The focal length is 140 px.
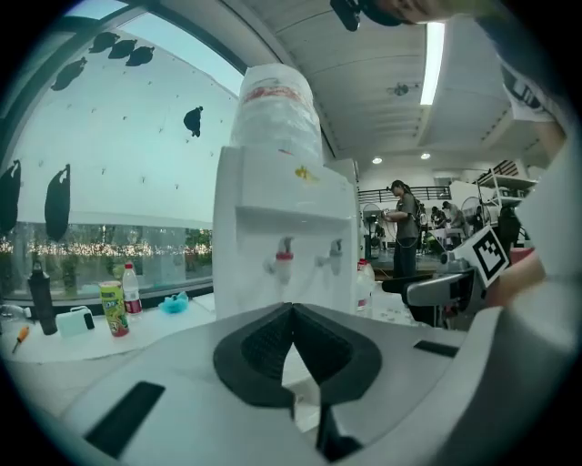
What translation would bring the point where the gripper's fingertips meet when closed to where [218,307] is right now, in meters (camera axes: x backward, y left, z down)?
(-0.052, 0.104, 0.046)

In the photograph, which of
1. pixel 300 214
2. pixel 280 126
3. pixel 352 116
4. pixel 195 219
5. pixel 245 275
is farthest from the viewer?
pixel 352 116

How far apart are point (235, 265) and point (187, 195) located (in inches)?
31.02

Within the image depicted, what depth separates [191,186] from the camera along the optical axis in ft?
2.33

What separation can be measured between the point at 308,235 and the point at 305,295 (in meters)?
0.12

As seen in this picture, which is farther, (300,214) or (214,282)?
(300,214)

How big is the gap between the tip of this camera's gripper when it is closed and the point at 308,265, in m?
0.16

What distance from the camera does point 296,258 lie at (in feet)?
0.83

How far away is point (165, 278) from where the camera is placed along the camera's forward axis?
0.60m

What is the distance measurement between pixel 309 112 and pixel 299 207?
324 millimetres

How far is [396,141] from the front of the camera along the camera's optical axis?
7.246 ft

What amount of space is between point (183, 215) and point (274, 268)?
75.6 centimetres

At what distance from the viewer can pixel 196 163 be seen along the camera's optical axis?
725mm

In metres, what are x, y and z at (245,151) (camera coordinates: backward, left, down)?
(-0.185, 0.067, -0.125)

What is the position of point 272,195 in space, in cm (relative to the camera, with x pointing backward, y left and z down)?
(-20.4, 2.6, -5.9)

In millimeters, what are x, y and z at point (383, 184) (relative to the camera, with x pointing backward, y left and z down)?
(-6192, -4946, -2621)

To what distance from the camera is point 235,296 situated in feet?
0.59

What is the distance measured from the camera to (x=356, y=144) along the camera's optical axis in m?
2.62

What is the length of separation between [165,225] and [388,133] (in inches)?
146.63

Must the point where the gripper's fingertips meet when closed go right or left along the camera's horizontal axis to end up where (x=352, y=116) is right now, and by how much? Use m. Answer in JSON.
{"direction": "right", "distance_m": 1.129}

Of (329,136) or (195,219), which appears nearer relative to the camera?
(195,219)

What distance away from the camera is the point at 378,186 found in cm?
634.7

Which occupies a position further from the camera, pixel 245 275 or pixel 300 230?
pixel 300 230

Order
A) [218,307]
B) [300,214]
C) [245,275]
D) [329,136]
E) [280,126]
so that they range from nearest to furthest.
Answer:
[218,307]
[245,275]
[300,214]
[280,126]
[329,136]

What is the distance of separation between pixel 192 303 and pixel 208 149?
3.165ft

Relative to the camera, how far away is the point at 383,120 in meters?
1.83

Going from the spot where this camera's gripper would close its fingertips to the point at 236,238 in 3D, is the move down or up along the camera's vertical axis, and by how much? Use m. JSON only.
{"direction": "up", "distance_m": 0.046}
